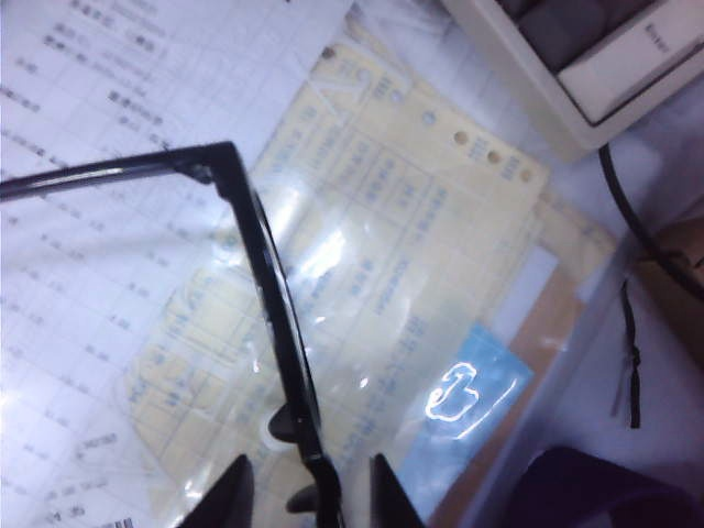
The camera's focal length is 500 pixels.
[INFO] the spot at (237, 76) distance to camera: 156 mm
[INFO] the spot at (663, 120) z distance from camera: 180 mm
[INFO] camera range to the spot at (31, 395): 141 mm
